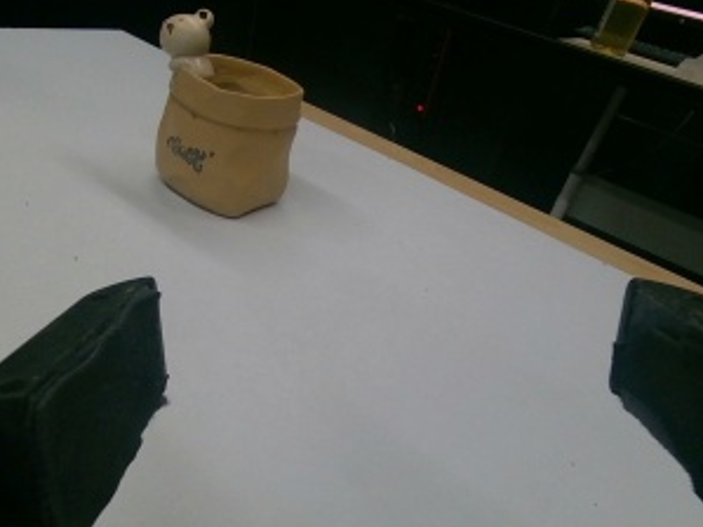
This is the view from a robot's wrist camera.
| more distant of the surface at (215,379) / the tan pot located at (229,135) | The tan pot located at (229,135). |
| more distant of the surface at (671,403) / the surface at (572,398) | The surface at (572,398). |
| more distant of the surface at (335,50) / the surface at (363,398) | The surface at (335,50). |
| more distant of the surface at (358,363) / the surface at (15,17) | The surface at (15,17). |
